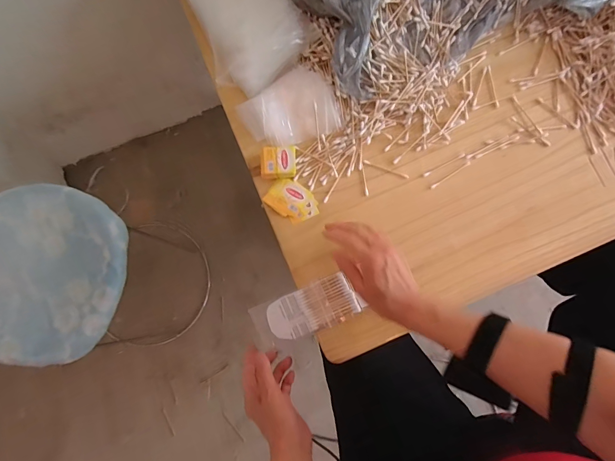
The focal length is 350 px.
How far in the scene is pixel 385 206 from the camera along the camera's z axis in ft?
1.62

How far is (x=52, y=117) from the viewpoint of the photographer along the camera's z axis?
84.0 cm

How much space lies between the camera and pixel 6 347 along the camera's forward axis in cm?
54.4

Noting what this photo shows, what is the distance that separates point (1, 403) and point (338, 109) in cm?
122.9

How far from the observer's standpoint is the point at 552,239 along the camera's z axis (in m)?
0.49

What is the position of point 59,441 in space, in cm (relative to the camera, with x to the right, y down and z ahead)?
(-62.5, 53.2, 87.2)

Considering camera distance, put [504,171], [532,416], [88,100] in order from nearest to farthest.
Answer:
[532,416], [504,171], [88,100]

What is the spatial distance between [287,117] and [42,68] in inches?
24.85

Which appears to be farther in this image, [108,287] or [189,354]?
[189,354]

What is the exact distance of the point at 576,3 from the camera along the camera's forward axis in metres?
0.49

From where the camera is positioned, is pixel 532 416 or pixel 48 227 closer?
pixel 532 416

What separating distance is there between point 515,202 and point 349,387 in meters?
0.35

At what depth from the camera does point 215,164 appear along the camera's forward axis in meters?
1.00

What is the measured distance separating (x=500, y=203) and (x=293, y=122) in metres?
0.32

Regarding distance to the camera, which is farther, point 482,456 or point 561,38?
point 561,38

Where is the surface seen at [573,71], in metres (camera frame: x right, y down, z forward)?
(0.399, -0.239, 0.517)

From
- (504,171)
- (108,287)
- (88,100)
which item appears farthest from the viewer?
(88,100)

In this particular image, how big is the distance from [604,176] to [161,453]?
3.627 feet

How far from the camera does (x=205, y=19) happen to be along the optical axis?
49.5 centimetres

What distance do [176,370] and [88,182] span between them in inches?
23.51

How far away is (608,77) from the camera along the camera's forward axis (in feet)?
1.64

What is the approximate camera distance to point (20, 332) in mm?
553

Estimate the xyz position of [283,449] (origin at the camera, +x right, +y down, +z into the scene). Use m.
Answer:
(-0.026, 0.234, 0.369)
